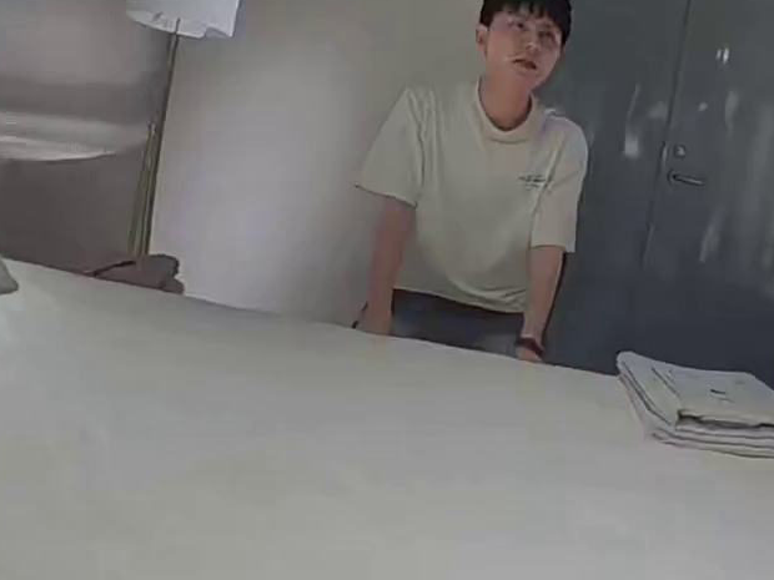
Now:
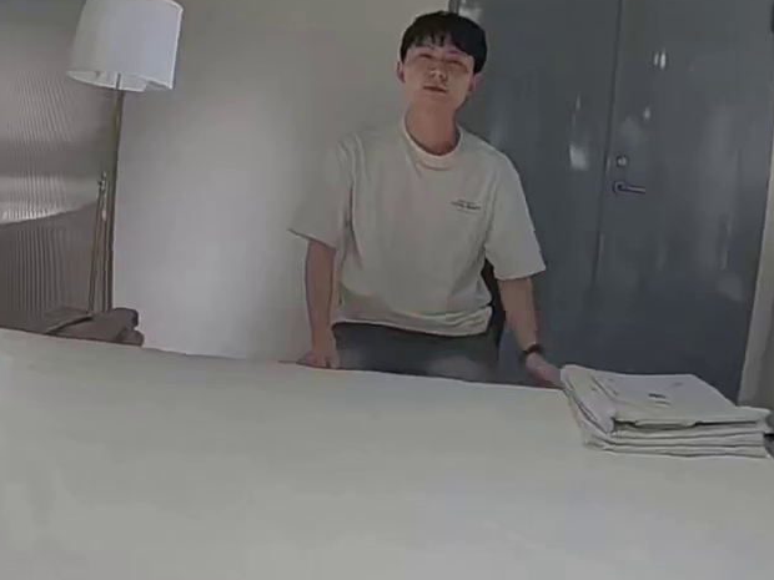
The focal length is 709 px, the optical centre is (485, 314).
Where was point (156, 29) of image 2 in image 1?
out of view
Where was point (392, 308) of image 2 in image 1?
[449, 279]
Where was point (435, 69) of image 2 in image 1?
[527, 40]
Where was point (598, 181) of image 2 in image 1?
[652, 170]
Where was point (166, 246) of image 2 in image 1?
[210, 197]
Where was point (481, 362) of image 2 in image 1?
[532, 341]
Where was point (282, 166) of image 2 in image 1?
[335, 126]
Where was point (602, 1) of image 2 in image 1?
out of view
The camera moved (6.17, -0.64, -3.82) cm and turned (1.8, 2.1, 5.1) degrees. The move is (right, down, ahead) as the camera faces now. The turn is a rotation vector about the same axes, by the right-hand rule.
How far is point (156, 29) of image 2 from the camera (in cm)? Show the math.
Same point in image 1: out of view, so can't triangulate
Estimated depth ≈ 199.4 cm
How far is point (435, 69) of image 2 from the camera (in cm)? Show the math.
Same point in image 1: (527, 40)
Lens distortion: too large to triangulate
Estimated depth ≈ 140.1 cm
